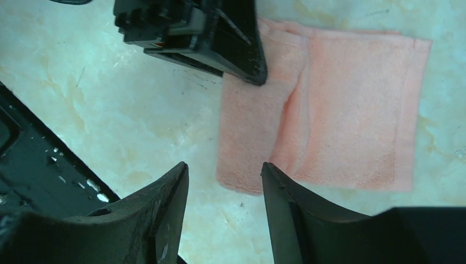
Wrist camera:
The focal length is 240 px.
I want to know the distance between the gripper fingertips and the towel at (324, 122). [mm] A rough figure will do. 98 millimeters.
